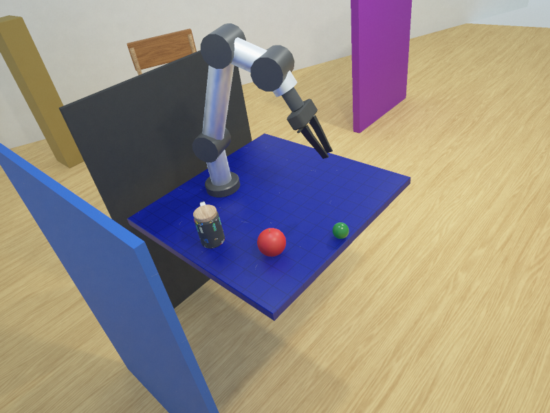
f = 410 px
The scene depth at the ball at [340, 230] is 45.7in.
The range from the camera to the jar at [209, 226] is 46.3in.
Along the camera's viewing axis, the surface at [260, 237] is 45.0in out.
Ranking the surface at [200, 208] and the surface at [216, 180] by depth, the farther comes out as the surface at [216, 180].
The range from the camera to the surface at [273, 63] is 42.4in.
The distance from the camera to the surface at [64, 189] comes out to 31.3in.
From the viewpoint of this photo, the surface at [388, 353] is 61.7in away.
The surface at [313, 142] is at a depth of 47.8in.
